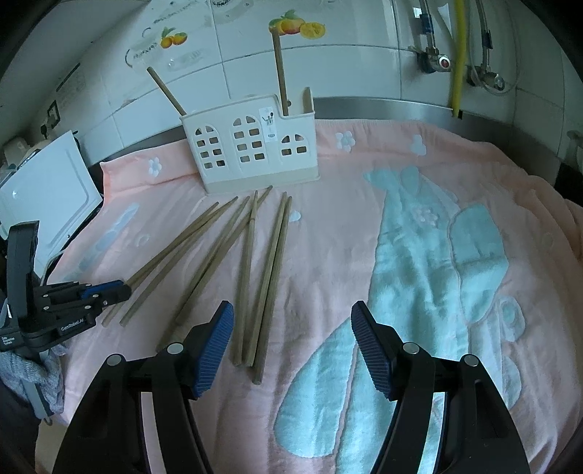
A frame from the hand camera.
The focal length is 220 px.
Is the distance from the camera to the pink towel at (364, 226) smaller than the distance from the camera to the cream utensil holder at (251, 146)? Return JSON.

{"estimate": true}

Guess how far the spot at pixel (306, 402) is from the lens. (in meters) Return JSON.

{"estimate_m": 0.126}

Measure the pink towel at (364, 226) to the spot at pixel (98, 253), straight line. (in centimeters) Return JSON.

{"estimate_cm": 43.4}

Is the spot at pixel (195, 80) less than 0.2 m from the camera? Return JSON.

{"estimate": false}

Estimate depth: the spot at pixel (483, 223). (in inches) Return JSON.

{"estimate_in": 8.6}

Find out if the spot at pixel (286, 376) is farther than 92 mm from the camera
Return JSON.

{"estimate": true}

